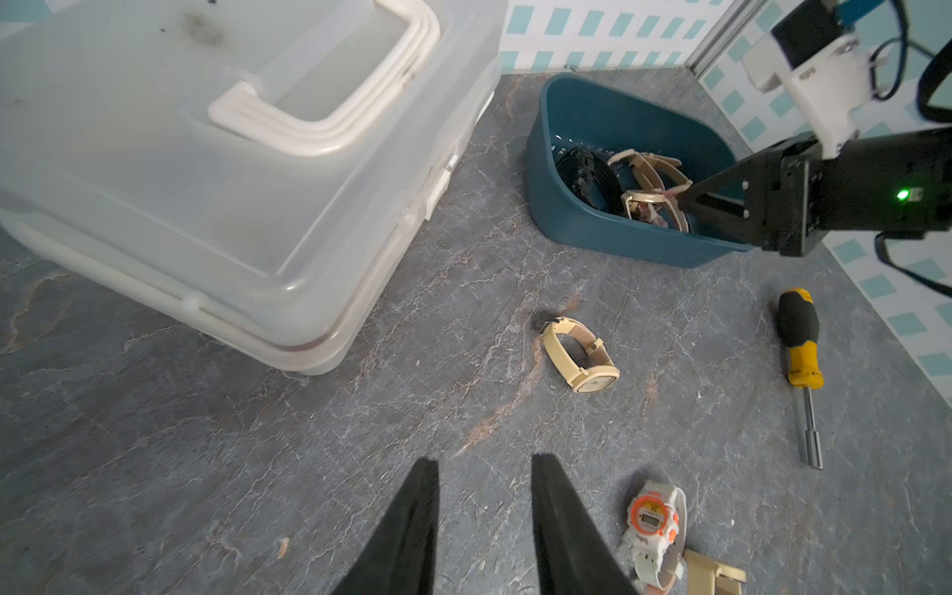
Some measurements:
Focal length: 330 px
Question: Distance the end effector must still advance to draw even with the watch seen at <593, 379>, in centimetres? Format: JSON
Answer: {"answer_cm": 13.1}

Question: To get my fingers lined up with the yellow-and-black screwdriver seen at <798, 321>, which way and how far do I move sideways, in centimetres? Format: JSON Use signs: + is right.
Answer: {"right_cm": 34.9}

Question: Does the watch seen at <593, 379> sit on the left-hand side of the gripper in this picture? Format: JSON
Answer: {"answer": false}

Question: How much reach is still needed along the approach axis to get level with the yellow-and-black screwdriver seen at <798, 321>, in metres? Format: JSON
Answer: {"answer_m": 0.247}

